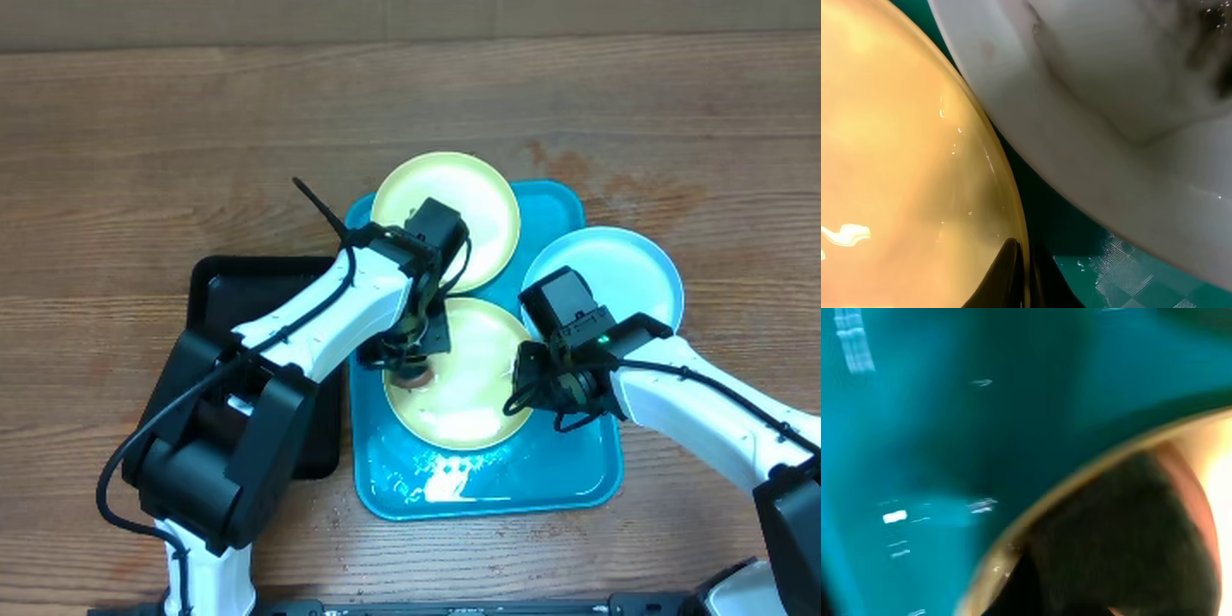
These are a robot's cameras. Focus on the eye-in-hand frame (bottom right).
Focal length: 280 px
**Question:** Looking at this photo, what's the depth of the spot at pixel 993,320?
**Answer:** 8.0 cm.

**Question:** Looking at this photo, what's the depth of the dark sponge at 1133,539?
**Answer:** 7.8 cm.

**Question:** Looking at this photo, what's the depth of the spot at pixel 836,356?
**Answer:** 8.9 cm.

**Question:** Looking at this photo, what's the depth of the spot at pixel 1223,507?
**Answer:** 10.0 cm.

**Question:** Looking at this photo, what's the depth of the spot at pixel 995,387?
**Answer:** 8.9 cm.

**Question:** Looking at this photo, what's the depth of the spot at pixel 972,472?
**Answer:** 10.1 cm.

